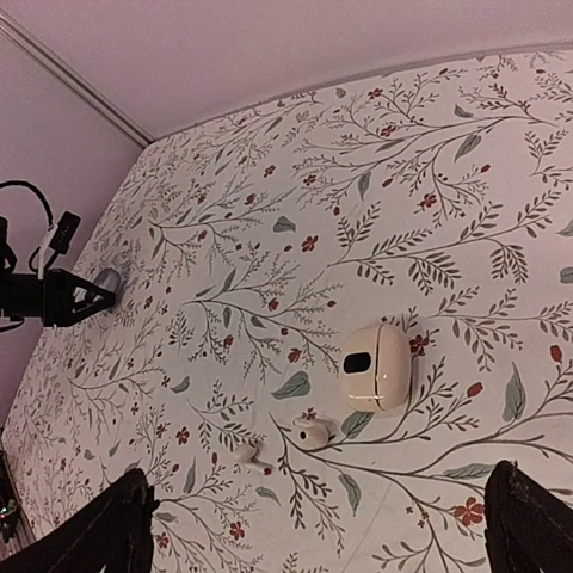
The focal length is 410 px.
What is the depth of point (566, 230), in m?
0.219
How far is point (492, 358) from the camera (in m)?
0.214
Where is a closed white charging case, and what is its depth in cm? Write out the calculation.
Location: (375, 367)
Endpoints: (375, 324), (375, 412)
Size in the image = 412 - 324 = 88 px
Actual size ≈ 5.3 cm
Distance = focal length × actual size / size in the image = 410 × 5.3 / 88 = 24.7 cm
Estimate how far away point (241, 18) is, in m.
0.445
